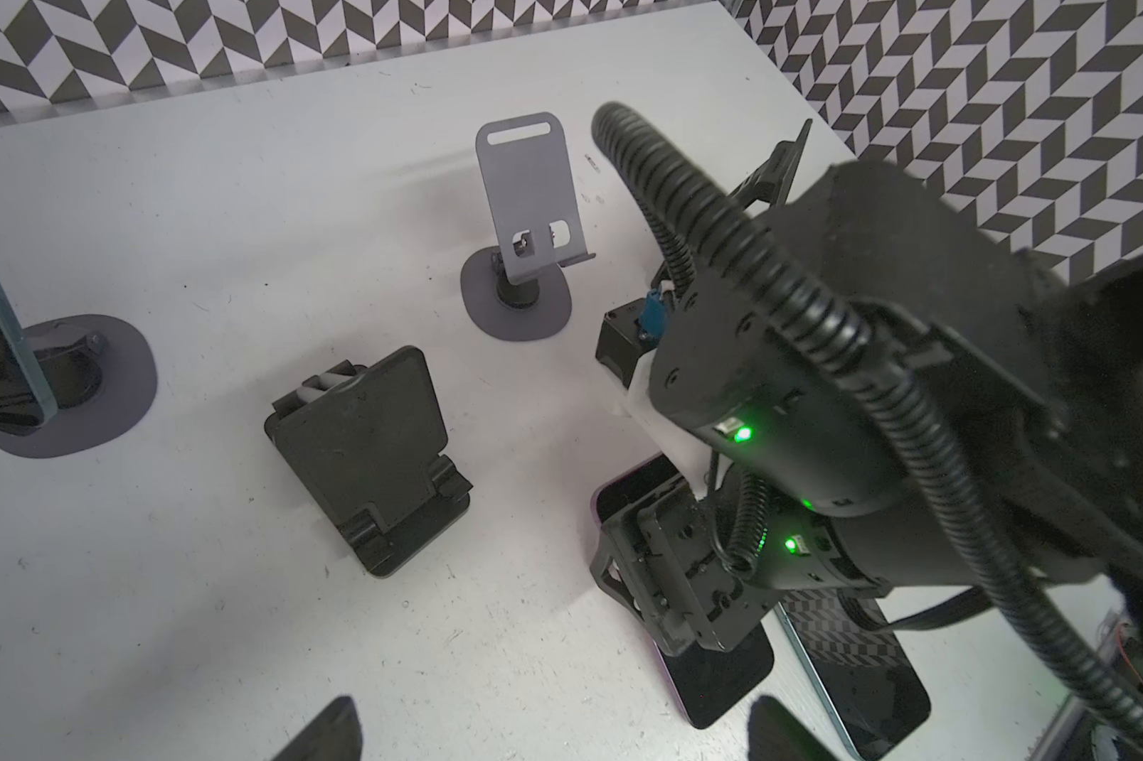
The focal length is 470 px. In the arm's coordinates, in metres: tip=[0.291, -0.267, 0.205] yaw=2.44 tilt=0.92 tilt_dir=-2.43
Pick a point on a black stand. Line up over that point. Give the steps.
Black stand: at (364, 455)
Where the gripper would land: (476, 701)
Error right in the picture ≈ -0.061 m
Error up in the picture ≈ 0.097 m
Picture right, in the arm's axes = (cos(yaw), sin(yaw)) = (cos(2.44), sin(2.44)) = (-0.764, 0.645)
Picture up, in the arm's axes = (-sin(yaw), cos(yaw)) = (-0.645, -0.764)
Move = error right · picture right + error up · picture up = -0.061 · (-0.764, 0.645) + 0.097 · (-0.645, -0.764) = (-0.016, -0.113) m
Goal = tip + move = (0.291, -0.267) + (-0.016, -0.113) = (0.275, -0.380) m
Length of the move = √((-0.016)² + (-0.113)²) = 0.114 m
Lined up to begin with (within 0.02 m)? 0.114 ≥ 0.02, so no
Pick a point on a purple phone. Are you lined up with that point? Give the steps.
Purple phone: at (720, 676)
Where the gripper would land: (476, 701)
Error right in the picture ≈ 0.147 m
Error up in the picture ≈ 0.012 m
Picture right, in the arm's axes = (cos(yaw), sin(yaw)) = (cos(2.44), sin(2.44)) = (-0.764, 0.645)
Picture up, in the arm's axes = (-sin(yaw), cos(yaw)) = (-0.645, -0.764)
Move = error right · picture right + error up · picture up = 0.147 · (-0.764, 0.645) + 0.012 · (-0.645, -0.764) = (-0.120, 0.086) m
Goal = tip + move = (0.291, -0.267) + (-0.120, 0.086) = (0.171, -0.181) m
Length of the move = √((-0.120)² + 0.086²) = 0.148 m
Lined up (within 0.02 m)? 0.148 ≥ 0.02, so no
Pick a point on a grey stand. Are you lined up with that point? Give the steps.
Grey stand: at (524, 196)
Where the gripper would land: (476, 701)
Error right in the picture ≈ 0.011 m
Error up in the picture ≈ 0.263 m
Picture right, in the arm's axes = (cos(yaw), sin(yaw)) = (cos(2.44), sin(2.44)) = (-0.764, 0.645)
Picture up, in the arm's axes = (-sin(yaw), cos(yaw)) = (-0.645, -0.764)
Move = error right · picture right + error up · picture up = 0.011 · (-0.764, 0.645) + 0.263 · (-0.645, -0.764) = (-0.178, -0.194) m
Goal = tip + move = (0.291, -0.267) + (-0.178, -0.194) = (0.113, -0.461) m
Length of the move = √((-0.178)² + (-0.194)²) = 0.263 m
Lined up (within 0.02 m)? 0.263 ≥ 0.02, so no
